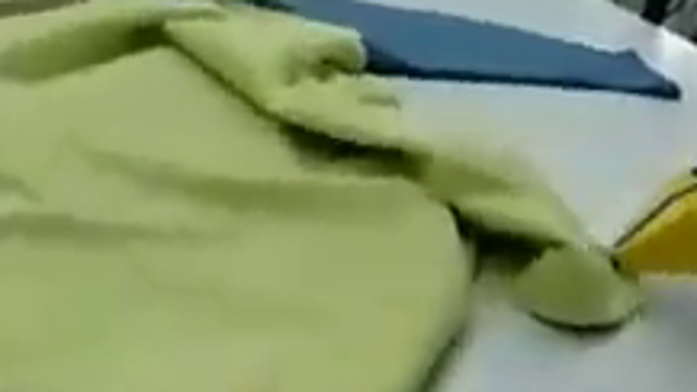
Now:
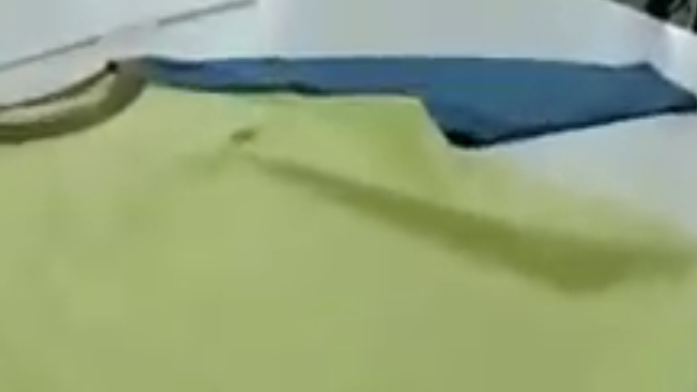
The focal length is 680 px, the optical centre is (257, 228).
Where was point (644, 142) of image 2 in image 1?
[612, 112]
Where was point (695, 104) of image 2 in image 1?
[675, 92]
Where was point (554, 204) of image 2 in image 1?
[511, 131]
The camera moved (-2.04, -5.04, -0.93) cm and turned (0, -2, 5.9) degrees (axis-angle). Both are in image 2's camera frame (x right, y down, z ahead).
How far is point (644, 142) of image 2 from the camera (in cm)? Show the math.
Match in image 1: (612, 112)
Lens distortion: too large to triangulate
Estimated depth ≈ 40.8 cm
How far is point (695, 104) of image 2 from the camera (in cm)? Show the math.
Match in image 1: (675, 92)
Lens distortion: too large to triangulate
Estimated depth ≈ 46.8 cm
